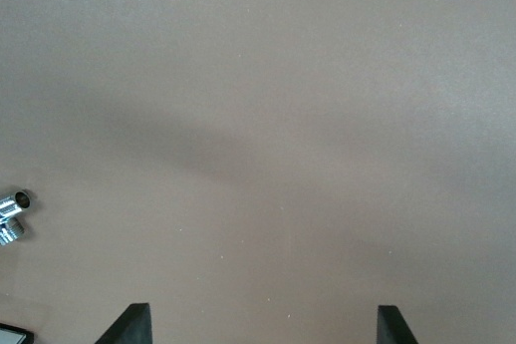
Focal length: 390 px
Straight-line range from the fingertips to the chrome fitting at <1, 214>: 259 mm.
